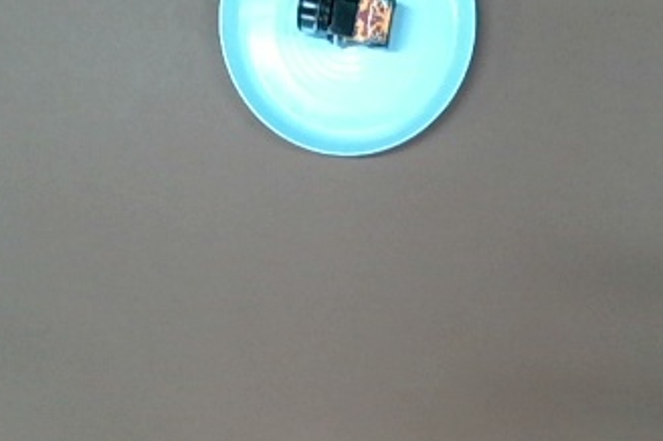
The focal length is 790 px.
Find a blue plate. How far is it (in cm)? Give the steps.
Position in the image: (336, 100)
Edge pixels: (219, 20), (474, 20)
Apparent span = 474 − 219 = 255 px
Actual span ≈ 18.4 cm
Distance from the camera = focal length × actual span ÷ apparent span = 790 × 18.4 ÷ 255 = 57.0 cm
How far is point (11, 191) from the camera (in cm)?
61.9
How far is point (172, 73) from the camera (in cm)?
59.1
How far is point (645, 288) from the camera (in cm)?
60.3
